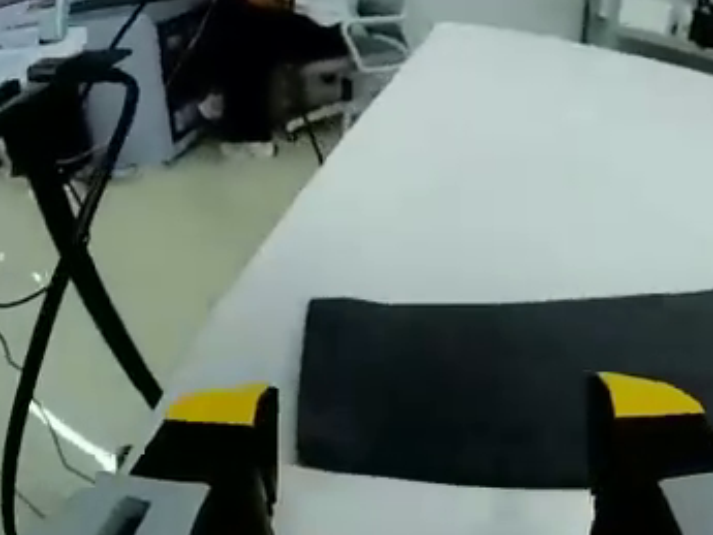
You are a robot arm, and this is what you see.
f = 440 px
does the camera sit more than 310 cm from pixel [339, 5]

No

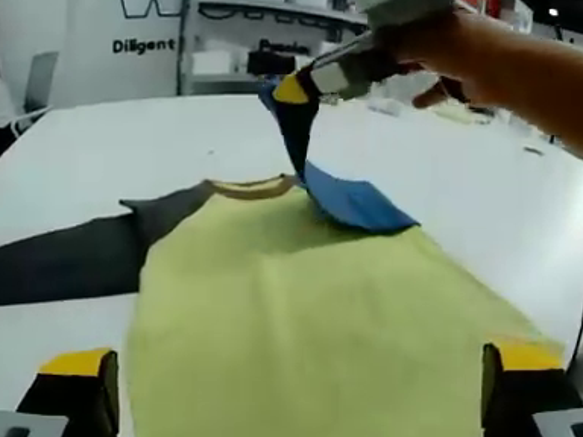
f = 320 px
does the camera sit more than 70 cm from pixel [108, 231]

No

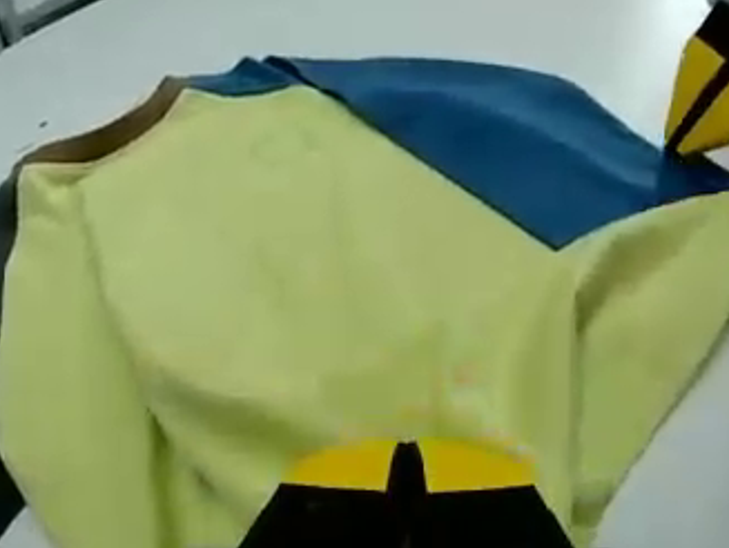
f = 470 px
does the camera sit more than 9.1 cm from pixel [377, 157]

Yes

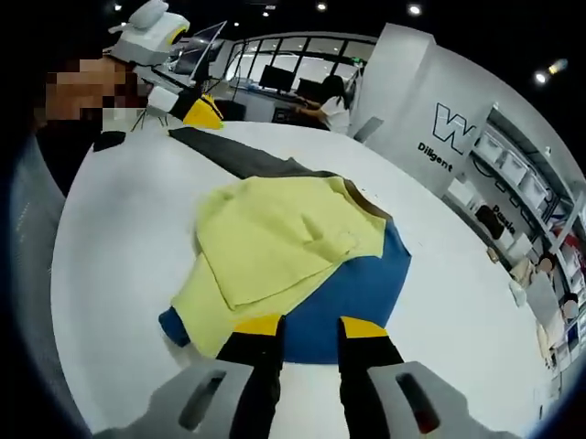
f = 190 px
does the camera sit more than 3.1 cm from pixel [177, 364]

Yes

